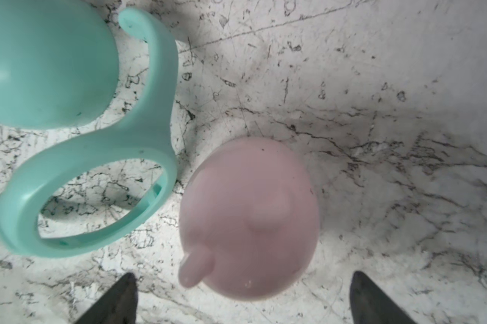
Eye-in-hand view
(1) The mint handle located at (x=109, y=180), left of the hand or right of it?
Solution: left
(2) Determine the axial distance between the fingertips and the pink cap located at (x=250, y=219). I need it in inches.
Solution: 0.3 in
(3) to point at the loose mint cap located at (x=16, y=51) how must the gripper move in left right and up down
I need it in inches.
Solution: left by 3.6 in, up by 2.9 in
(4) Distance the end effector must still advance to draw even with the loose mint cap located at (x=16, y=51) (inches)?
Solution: 1.7 in
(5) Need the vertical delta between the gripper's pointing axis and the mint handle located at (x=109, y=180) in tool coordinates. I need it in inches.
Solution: up by 0.1 in
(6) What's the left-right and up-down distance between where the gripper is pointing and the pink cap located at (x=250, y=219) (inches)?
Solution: right by 0.1 in, up by 1.0 in
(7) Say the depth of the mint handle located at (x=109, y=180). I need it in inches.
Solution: 6.0 in
